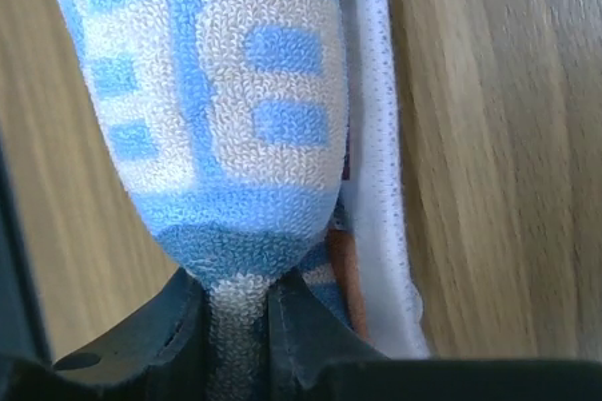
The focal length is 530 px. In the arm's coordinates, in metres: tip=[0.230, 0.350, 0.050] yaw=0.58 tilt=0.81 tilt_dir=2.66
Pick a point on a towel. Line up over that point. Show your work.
Towel: at (210, 31)
Going straight down, the gripper lands at: (277, 240)
Gap right in the picture ≈ 0.011 m (measured in the arm's xy plane; from this camera angle, the point appears left of the landing spot)
Gap up in the picture ≈ 0.059 m
Picture right, in the arm's axes = (cos(yaw), sin(yaw)) = (cos(0.58), sin(0.58)) = (0.836, 0.548)
Picture up, in the arm's axes = (-sin(yaw), cos(yaw)) = (-0.548, 0.836)
Move = gap right × picture right + gap up × picture up = 0.011 × (0.836, 0.548) + 0.059 × (-0.548, 0.836) = (-0.023, 0.055) m
New position = tip + move = (0.230, 0.350) + (-0.023, 0.055) = (0.207, 0.405) m
Distance to move = √((-0.023)² + 0.055²) = 0.060 m
Lined up before moving (within 0.02 m)? 0.060 ≥ 0.02, so no
